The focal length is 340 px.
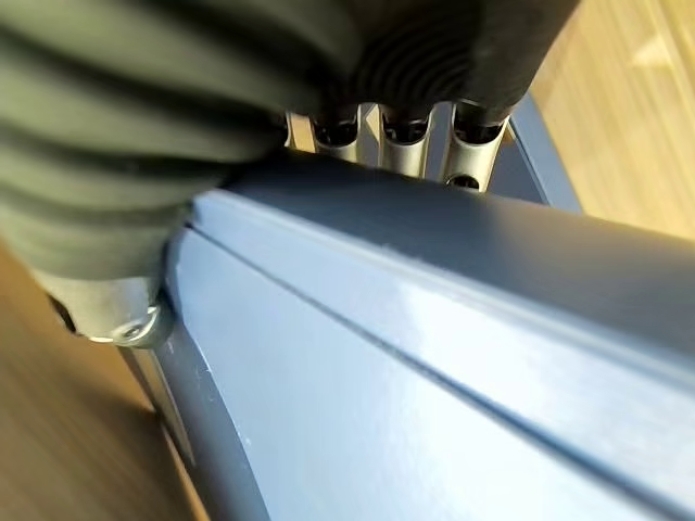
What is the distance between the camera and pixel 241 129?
0.068 m

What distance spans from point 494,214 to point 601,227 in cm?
1.7

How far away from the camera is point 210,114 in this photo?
0.063 m

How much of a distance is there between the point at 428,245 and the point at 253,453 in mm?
87

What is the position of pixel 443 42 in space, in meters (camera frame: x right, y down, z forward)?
(0.020, -0.042, 0.062)

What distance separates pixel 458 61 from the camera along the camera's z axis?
0.067 metres

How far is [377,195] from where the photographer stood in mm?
70

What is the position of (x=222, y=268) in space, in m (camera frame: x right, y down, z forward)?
(-0.025, -0.002, 0.079)

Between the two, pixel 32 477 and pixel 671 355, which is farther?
pixel 32 477

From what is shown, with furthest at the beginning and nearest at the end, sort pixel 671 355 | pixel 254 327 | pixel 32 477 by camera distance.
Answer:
pixel 32 477 > pixel 254 327 > pixel 671 355

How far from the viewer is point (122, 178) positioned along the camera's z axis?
64 millimetres

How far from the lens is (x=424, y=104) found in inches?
3.25

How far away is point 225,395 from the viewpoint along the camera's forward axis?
10.4 cm

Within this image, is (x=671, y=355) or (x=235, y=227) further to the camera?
(x=235, y=227)

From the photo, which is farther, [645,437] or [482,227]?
[482,227]

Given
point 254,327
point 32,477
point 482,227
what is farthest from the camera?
point 32,477

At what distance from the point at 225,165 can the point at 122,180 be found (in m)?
0.020

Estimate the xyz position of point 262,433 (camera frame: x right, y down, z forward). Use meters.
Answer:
(-0.019, 0.045, 0.097)

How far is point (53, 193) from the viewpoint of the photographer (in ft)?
0.209

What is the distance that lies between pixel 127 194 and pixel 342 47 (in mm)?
48

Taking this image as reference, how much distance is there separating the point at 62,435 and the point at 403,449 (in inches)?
5.35

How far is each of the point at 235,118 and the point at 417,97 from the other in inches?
1.66

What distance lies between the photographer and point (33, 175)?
0.061 m
